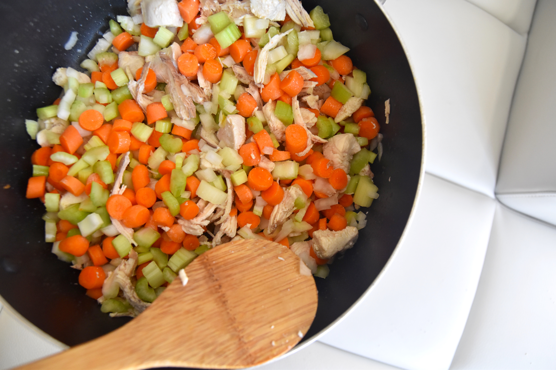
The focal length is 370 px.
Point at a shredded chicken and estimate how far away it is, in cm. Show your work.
Location: (264, 57)
Edge pixels: (254, 81), (269, 18)
Span in pixels = sqrt((269 - 254)^2 + (81 - 18)^2) = 65 px
Physical span ≈ 4.4 cm
Distance = focal length * physical span / span in pixels = 370 * 4.4 / 65 = 25.0 cm
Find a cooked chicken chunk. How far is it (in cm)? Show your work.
Location: (333, 241)
Edge pixels: (313, 248), (358, 233)
Span in pixels = sqrt((358 - 313)^2 + (248 - 233)^2) = 47 px
Physical span ≈ 3.0 cm
Distance = focal length * physical span / span in pixels = 370 * 3.0 / 47 = 23.6 cm
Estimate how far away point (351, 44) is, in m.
0.262
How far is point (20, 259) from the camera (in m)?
0.226
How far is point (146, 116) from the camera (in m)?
0.268
